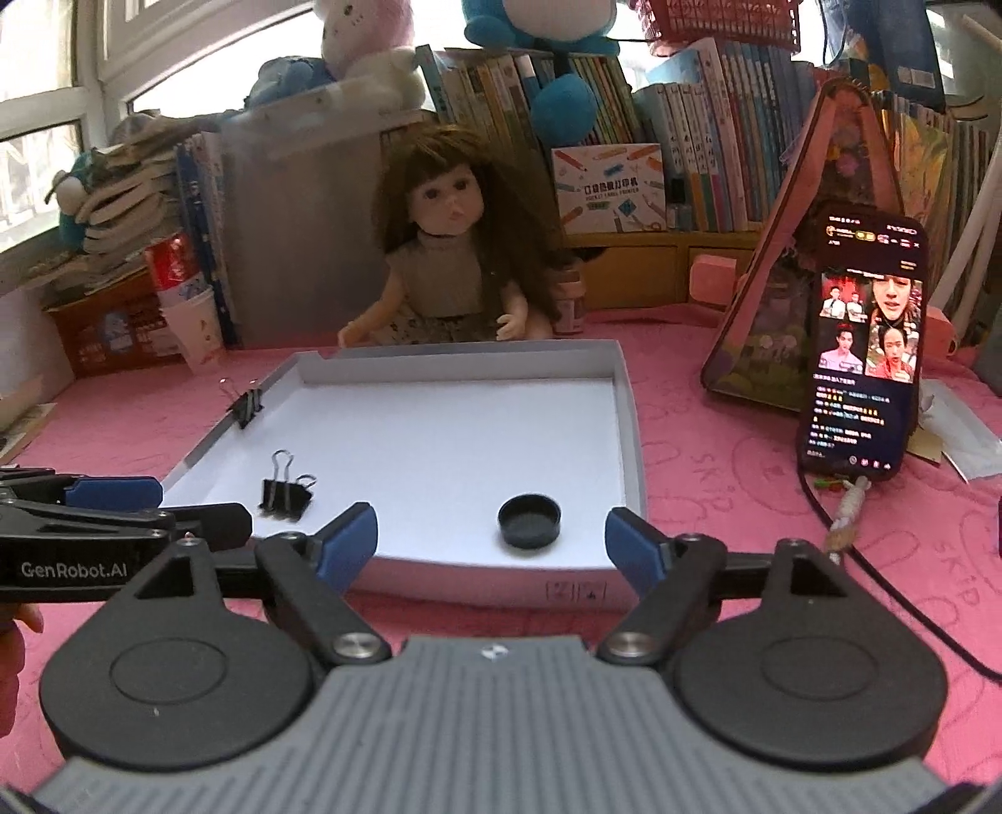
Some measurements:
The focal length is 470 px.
How wide is the cap near 530,521, for grasping purposes?
=> 3.4 cm
Calculate the distance from the standing clip near 287,495 to the cap near 530,521.
=> 15.4 cm
Estimate the distance between the camera and the cap near 530,521.
=> 24.7 cm
Which one is closer up, the doll near 439,251 or the standing clip near 287,495?
=> The standing clip
